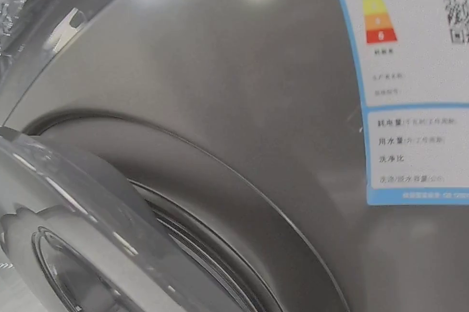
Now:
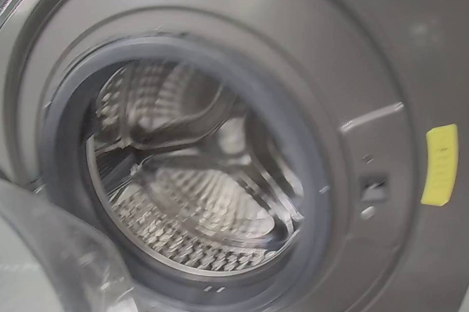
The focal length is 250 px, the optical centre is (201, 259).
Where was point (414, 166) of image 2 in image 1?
out of view
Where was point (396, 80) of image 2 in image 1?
[345, 305]
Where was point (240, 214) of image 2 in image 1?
hidden
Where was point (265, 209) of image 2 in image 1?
hidden
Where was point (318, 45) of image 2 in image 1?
[268, 261]
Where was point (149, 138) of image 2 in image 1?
hidden
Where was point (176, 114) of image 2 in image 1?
hidden
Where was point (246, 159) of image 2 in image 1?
hidden
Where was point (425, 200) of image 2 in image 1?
out of view
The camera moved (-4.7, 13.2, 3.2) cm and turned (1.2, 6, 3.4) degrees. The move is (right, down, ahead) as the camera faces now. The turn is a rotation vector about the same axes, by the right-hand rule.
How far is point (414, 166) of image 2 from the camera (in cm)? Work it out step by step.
Match in image 1: out of view, so can't triangulate
Depth by eye ≈ 13.1 cm
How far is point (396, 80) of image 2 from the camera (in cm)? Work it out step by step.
Match in image 1: (345, 305)
Lens distortion: too large to triangulate
Depth by eye ≈ 10.6 cm
